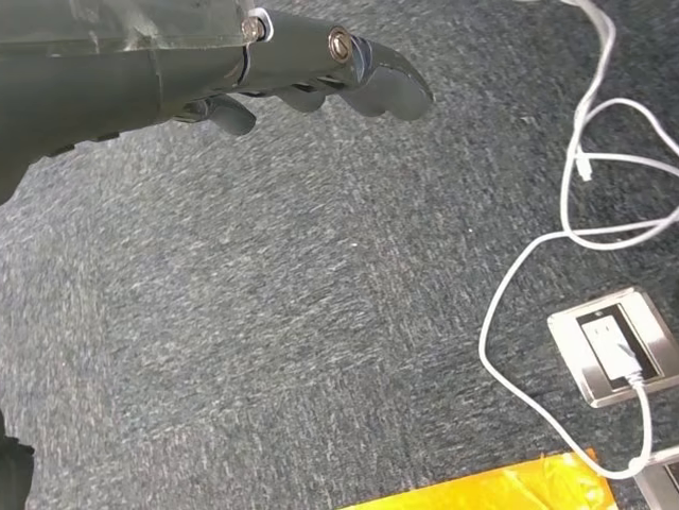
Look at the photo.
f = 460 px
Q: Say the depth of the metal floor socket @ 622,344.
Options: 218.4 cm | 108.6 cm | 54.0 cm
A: 54.0 cm
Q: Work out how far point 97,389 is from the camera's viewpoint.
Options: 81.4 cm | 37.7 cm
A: 81.4 cm
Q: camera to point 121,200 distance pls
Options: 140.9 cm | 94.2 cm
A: 94.2 cm
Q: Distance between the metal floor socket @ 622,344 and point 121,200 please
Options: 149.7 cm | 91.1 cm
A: 91.1 cm
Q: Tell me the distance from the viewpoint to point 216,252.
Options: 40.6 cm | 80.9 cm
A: 80.9 cm
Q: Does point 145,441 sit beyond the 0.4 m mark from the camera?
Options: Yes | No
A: Yes
